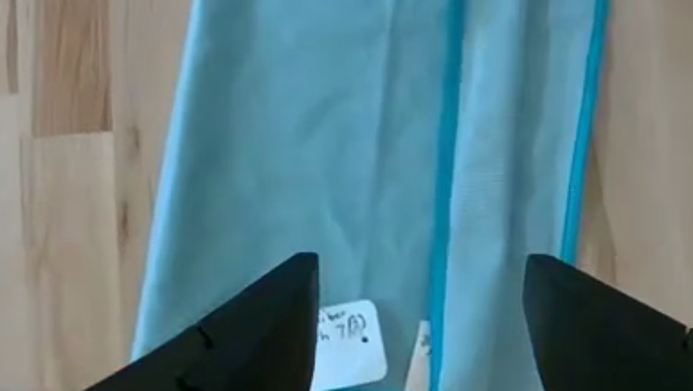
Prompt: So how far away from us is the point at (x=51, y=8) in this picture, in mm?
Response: The depth is 283 millimeters.

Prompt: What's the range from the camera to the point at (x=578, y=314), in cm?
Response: That's 8.2 centimeters.

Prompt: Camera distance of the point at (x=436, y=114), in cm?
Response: Around 27.3 centimeters.

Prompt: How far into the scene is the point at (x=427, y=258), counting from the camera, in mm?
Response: Maybe 269 millimeters.

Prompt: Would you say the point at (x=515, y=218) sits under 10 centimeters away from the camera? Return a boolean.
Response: false

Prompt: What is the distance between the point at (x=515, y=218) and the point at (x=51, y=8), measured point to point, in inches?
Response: 9.6 inches or so.

